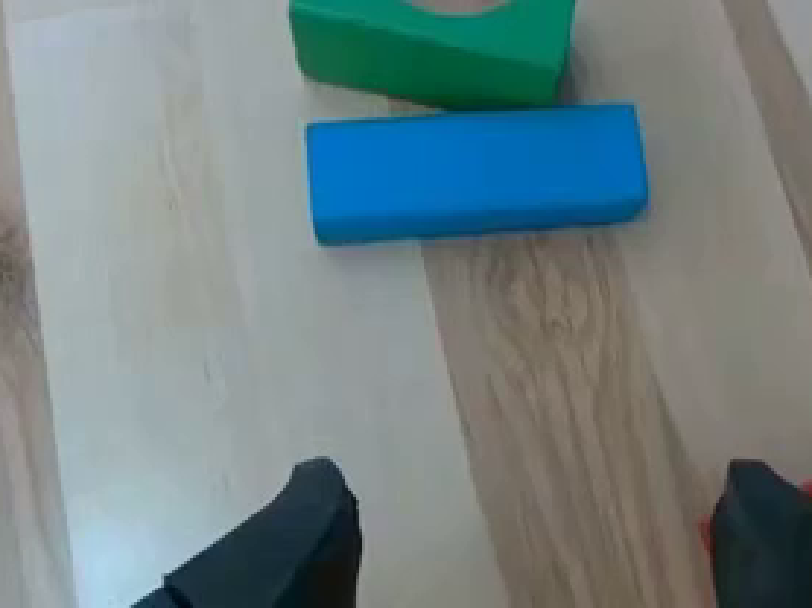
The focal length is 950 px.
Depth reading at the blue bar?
0.210 m
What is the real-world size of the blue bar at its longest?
0.073 m
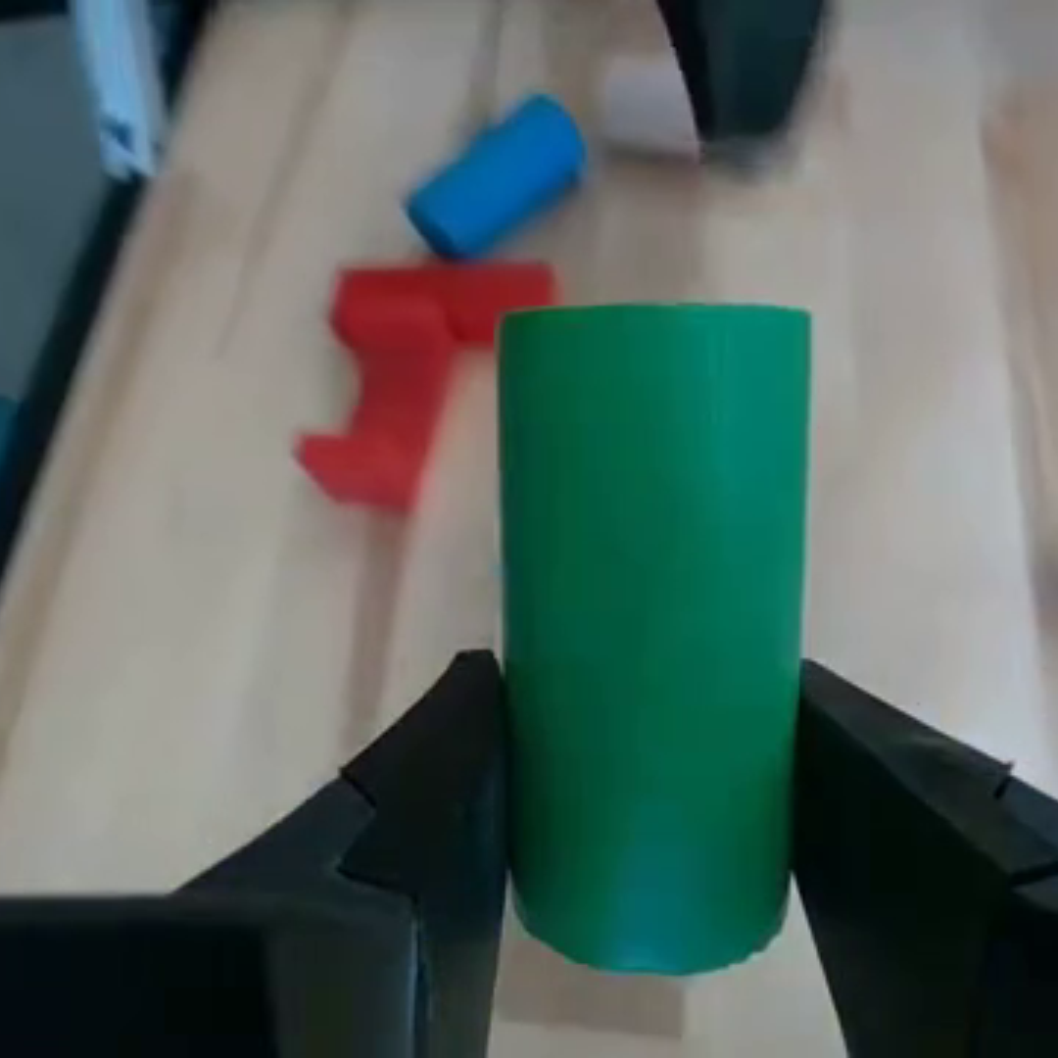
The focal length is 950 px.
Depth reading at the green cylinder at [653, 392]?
0.078 m
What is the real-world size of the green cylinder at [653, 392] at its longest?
0.059 m
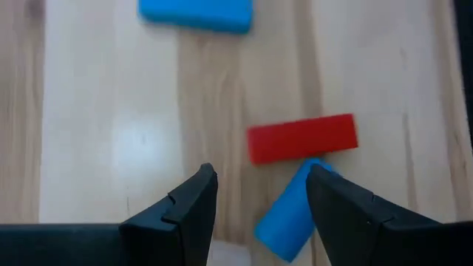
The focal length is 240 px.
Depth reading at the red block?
0.160 m
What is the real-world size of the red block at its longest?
0.075 m
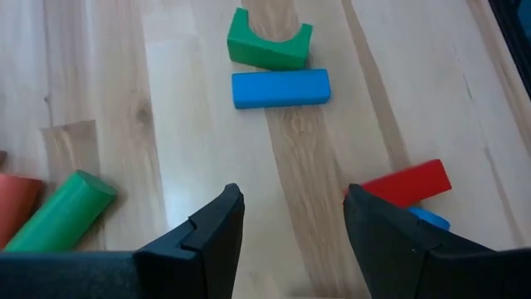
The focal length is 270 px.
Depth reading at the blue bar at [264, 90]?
0.204 m
